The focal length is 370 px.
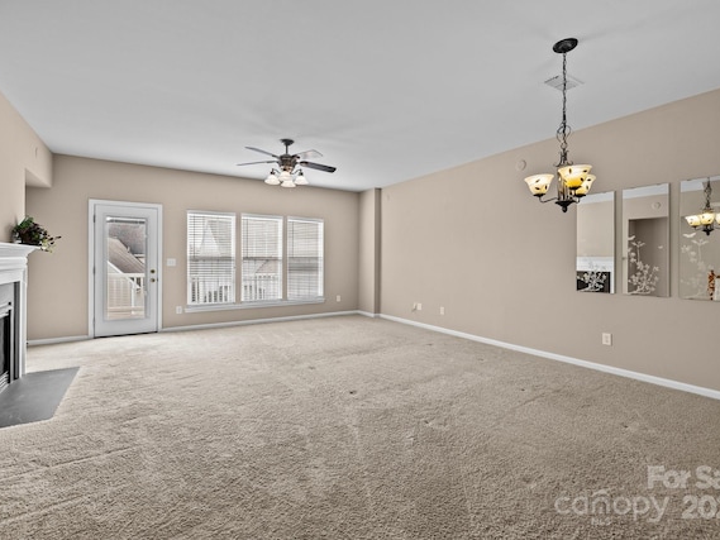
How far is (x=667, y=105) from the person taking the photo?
3.59 metres

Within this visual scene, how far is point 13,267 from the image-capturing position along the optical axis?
3833 millimetres

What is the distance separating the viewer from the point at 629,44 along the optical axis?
264 cm

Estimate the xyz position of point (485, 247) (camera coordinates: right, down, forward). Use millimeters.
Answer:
(1898, -344, 5582)

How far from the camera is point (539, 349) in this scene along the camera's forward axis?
4.80m

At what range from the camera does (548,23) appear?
7.99 feet

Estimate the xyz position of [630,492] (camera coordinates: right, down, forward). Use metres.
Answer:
(1.47, 1.21, 1.98)

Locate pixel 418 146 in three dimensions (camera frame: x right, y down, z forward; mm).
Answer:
(800, -1689, 5071)

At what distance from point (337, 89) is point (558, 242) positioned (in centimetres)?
321

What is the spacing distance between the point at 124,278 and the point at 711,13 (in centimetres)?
736

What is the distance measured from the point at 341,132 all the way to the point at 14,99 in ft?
10.7

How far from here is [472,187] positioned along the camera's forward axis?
579 centimetres

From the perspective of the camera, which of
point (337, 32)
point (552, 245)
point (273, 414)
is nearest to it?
point (337, 32)

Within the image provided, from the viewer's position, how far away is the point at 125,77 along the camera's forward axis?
3309 mm

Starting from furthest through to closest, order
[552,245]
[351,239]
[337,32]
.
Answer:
[351,239]
[552,245]
[337,32]

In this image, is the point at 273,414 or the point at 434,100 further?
the point at 434,100

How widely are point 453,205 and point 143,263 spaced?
5.20m

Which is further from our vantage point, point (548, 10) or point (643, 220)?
point (643, 220)

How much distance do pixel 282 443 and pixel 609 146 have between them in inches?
175

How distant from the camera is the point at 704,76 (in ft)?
10.1

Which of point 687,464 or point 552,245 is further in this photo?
point 552,245

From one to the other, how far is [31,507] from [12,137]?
12.3 feet

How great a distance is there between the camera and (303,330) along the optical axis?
6482 mm
